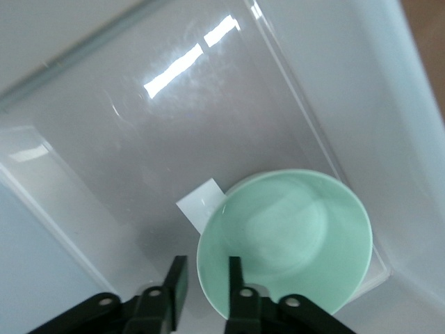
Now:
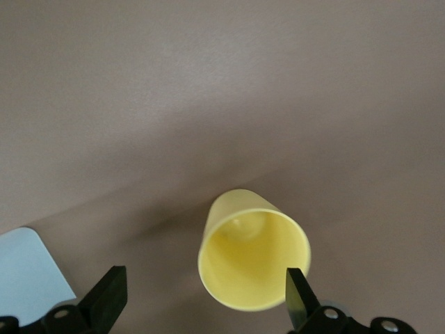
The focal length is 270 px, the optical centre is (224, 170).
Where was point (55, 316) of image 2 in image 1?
on the gripper
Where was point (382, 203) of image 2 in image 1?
out of view
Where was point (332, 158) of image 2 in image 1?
out of view
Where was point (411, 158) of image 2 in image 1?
out of view
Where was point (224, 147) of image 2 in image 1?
out of view
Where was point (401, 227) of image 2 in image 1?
out of view
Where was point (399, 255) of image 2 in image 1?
out of view
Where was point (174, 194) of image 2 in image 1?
out of view
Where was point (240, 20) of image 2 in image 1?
out of view
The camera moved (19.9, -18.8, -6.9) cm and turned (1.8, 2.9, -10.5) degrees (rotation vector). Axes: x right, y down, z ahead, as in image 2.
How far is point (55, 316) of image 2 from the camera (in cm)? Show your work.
Same point in image 1: it moves with the camera, so can't triangulate
Estimated depth ≈ 10.1 cm
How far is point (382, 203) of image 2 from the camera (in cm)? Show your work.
Same point in image 1: out of view, so can't triangulate
Estimated depth ≈ 28.3 cm
